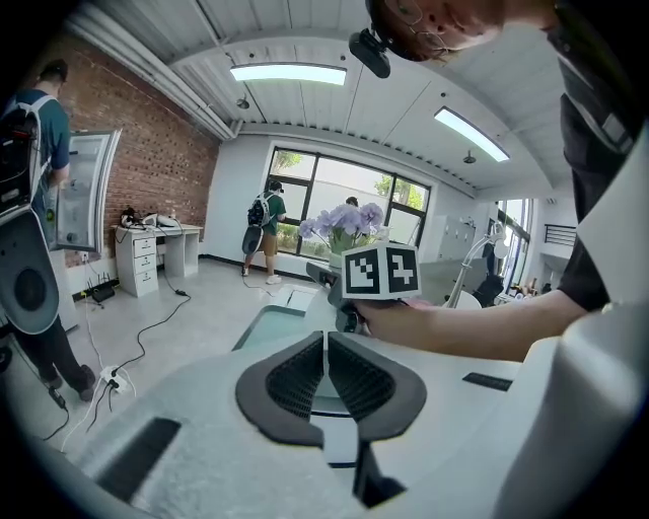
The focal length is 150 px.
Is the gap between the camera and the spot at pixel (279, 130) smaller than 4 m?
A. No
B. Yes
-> B
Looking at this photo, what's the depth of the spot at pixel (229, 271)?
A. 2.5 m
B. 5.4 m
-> A
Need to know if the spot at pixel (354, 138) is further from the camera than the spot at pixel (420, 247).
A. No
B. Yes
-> A
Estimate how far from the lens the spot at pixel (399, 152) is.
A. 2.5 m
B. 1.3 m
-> A
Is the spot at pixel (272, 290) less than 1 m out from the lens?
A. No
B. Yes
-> A
